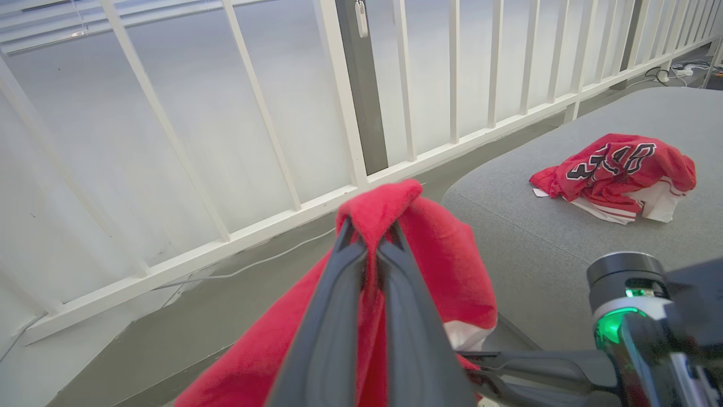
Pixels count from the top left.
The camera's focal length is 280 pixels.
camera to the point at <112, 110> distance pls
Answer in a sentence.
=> Along the camera's viewing axis, the point at <112, 110> is 68.0 cm out.
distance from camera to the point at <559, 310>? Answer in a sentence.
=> Looking through the camera, the point at <559, 310> is about 44.4 cm away.
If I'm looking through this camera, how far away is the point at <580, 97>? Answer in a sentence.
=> The distance between the lens and the point at <580, 97> is 123.0 cm.
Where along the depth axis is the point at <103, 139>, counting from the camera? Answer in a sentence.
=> The point at <103, 139> appears at a camera distance of 69.1 cm.
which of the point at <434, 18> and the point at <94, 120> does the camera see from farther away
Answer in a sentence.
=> Out of the point at <434, 18> and the point at <94, 120>, the one further from the camera is the point at <434, 18>.
